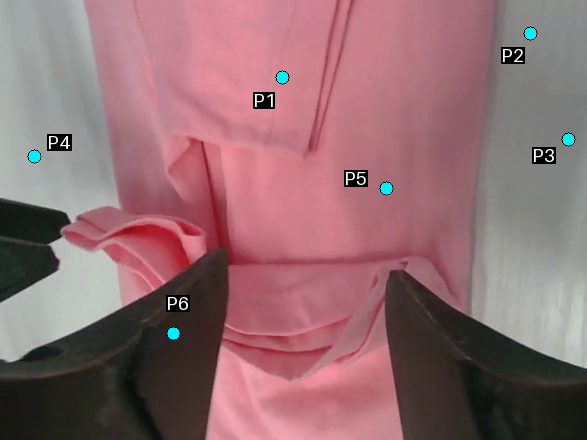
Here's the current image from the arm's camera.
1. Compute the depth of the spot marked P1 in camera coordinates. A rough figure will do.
The spot marked P1 has a depth from the camera of 20 centimeters.
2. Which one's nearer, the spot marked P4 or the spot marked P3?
Between the spot marked P4 and the spot marked P3, the one that comes first in depth is the spot marked P3.
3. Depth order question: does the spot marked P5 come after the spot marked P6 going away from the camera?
Yes.
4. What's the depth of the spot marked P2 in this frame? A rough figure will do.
Relative to the camera, the spot marked P2 sits at a depth of 15 centimeters.
